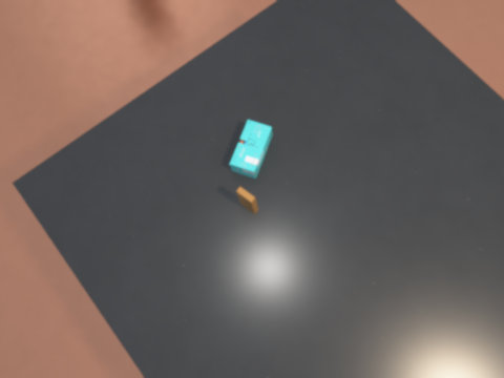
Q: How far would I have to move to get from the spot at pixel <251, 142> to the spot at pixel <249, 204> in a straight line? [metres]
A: 0.128
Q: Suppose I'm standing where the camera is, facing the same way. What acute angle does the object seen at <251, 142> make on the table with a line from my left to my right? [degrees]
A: 70
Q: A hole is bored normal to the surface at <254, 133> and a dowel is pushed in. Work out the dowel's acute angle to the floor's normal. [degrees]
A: 0
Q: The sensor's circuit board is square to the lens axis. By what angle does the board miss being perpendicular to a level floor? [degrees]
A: 72
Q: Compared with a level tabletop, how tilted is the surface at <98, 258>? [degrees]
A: 0
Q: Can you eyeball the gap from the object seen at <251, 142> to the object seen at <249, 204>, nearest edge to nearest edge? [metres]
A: 0.046
